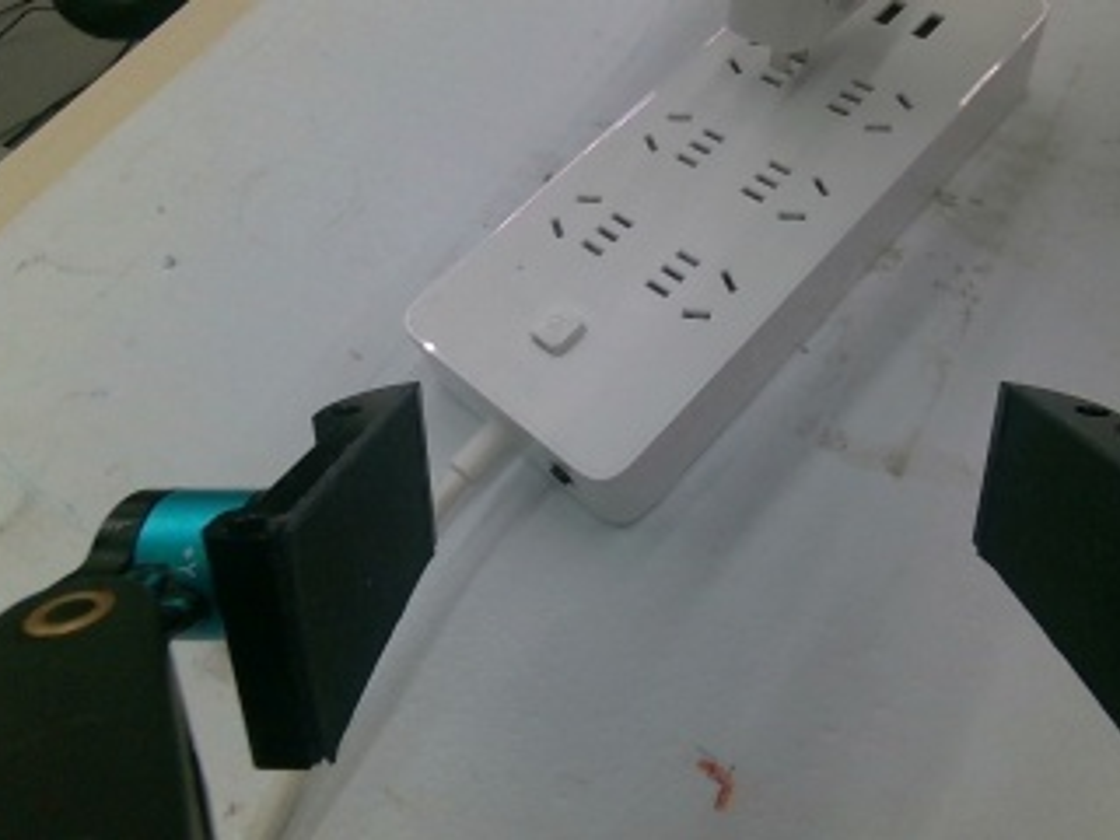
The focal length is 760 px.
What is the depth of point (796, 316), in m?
0.213
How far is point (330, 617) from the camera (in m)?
0.077
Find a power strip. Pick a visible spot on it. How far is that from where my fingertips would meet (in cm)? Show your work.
Where the fingertips would meet: pixel (701, 470), depth ≈ 11.4 cm
Power strip: pixel (607, 327), depth ≈ 20.5 cm
Ahead = object depth − fingertip depth = 20.5 − 11.4 = 9.1 cm
Right of the fingertips ≈ -1.8 cm
Down from the fingertips ≈ -3.3 cm
Total distance = √(ahead² + right² + down²) = √(9.1² + (-1.8)² + (-3.3)²) = 9.8 cm
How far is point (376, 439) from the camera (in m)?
0.088
